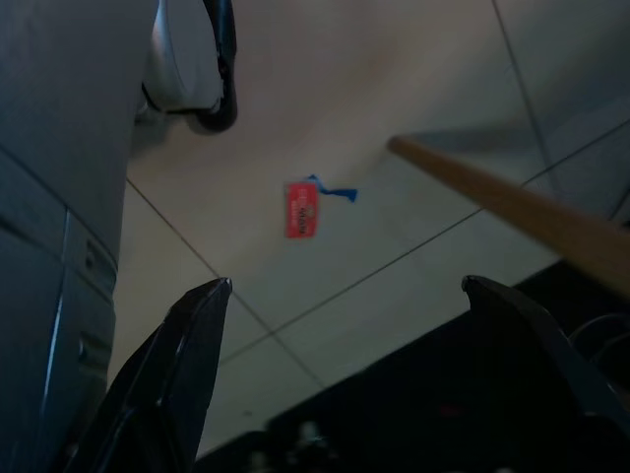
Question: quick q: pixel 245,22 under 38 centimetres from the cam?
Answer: no

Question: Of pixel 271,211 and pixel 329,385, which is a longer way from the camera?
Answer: pixel 329,385

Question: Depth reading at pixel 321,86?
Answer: about 56.4 centimetres

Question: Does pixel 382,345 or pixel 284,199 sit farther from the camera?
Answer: pixel 382,345

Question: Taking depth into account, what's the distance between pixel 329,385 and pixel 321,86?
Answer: about 61.1 centimetres

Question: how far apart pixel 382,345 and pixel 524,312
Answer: about 77.6 centimetres

